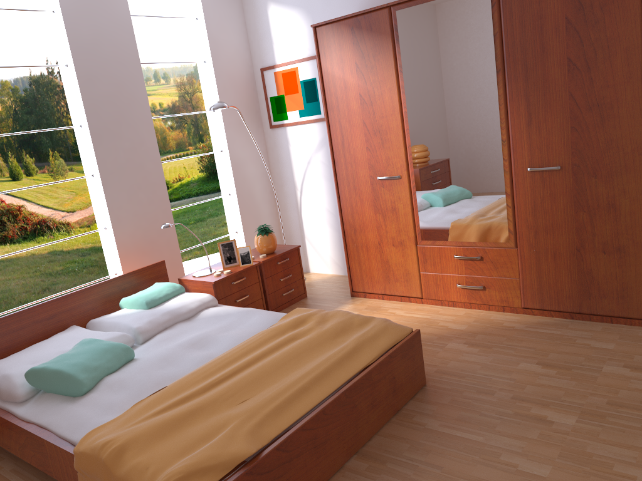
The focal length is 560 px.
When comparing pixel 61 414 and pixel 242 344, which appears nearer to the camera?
pixel 61 414

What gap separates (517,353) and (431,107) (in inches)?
61.4

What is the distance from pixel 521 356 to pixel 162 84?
4.85 meters

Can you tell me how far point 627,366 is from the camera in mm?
2671

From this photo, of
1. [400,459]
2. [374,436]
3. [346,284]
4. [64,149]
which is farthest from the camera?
[64,149]

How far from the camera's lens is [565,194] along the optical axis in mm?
3114

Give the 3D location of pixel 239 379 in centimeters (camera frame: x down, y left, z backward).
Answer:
(59, 35, -237)

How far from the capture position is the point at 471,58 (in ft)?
10.6

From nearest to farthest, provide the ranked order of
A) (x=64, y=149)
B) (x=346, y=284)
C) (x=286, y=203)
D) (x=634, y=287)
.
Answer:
1. (x=634, y=287)
2. (x=346, y=284)
3. (x=286, y=203)
4. (x=64, y=149)

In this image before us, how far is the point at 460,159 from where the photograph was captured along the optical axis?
343cm

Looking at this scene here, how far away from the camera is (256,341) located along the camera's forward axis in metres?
2.75

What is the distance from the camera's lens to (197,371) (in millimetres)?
2512

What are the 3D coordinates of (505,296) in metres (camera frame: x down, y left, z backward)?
(0.35, -1.16, -3.50)

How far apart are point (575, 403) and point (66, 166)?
509 cm

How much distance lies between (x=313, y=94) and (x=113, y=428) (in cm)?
315

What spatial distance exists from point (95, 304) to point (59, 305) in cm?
23

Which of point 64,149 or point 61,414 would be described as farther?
point 64,149

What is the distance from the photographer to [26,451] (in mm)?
2415

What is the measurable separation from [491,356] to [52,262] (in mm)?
4464

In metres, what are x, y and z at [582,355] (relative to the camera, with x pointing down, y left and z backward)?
(0.59, -1.34, -2.84)

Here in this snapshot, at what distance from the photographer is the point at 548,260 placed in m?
3.27

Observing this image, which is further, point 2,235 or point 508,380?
point 2,235

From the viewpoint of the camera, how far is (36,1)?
533 cm
